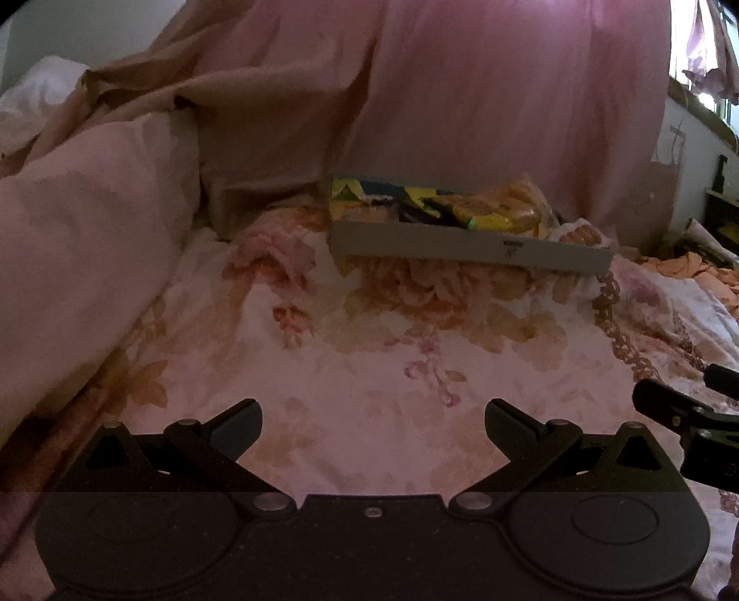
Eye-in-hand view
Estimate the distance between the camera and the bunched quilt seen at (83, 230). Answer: The distance between the lens and the bunched quilt seen at (83, 230) is 6.6 inches.
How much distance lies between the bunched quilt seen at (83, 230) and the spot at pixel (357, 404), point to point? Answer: The distance from the bunched quilt seen at (83, 230) to the spot at pixel (357, 404) is 9.4 inches.
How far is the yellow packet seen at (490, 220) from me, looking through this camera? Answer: The depth at the yellow packet seen at (490, 220) is 12.4 inches.
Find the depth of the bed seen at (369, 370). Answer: In this image, the depth of the bed seen at (369, 370) is roughly 11.3 inches.
